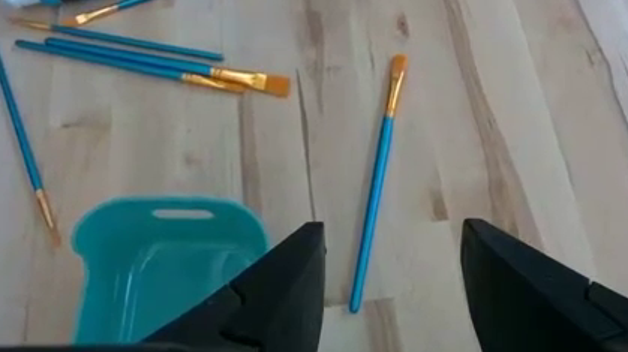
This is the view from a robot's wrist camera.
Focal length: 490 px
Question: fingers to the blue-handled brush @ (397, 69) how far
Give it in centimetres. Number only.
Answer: 26.4

